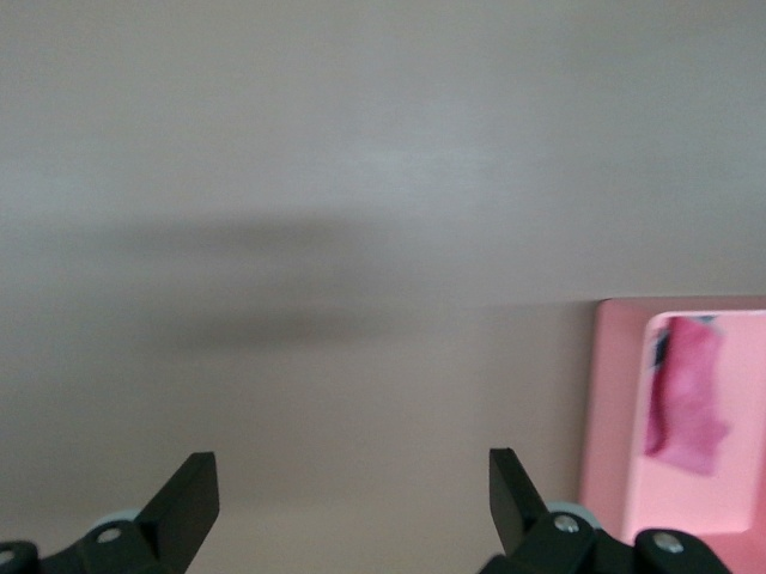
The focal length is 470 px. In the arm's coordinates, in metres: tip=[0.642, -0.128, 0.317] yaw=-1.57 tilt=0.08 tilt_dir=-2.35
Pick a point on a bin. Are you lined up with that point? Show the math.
Bin: pixel (611, 417)
Spot straight below the gripper: (354, 293)
Error right in the image: about 0.265 m
Error up in the image: about -0.133 m
Image right, in the arm's axes = (cos(yaw), sin(yaw)) = (cos(-1.57), sin(-1.57)) = (0.001, -1.000)
Image up, in the arm's axes = (-sin(yaw), cos(yaw)) = (1.000, 0.001)
Move = error right * image right + error up * image up = 0.265 * (0.001, -1.000) + (-0.133) * (1.000, 0.001) = (-0.133, -0.265) m
Goal = tip + move = (0.642, -0.128) + (-0.133, -0.265) = (0.509, -0.393) m
Length of the move = sqrt((-0.133)^2 + (-0.265)^2) = 0.297 m
Lined up (within 0.02 m)? 0.297 >= 0.02, so no
